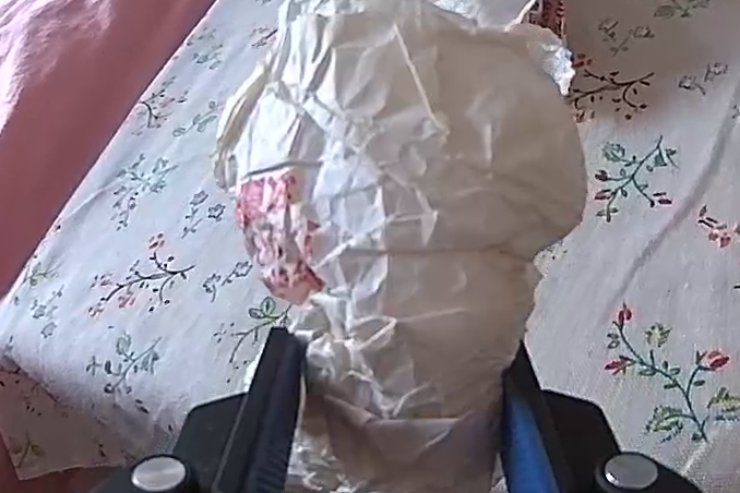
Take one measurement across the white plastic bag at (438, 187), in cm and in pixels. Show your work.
True size ≈ 6.1 cm
Endpoints: (246, 236), (581, 152)
Apparent size = √((581 - 246)² + (236 - 152)²) = 345 px
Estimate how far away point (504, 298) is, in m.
0.10
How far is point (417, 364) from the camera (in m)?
0.10
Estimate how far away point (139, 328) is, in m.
0.27
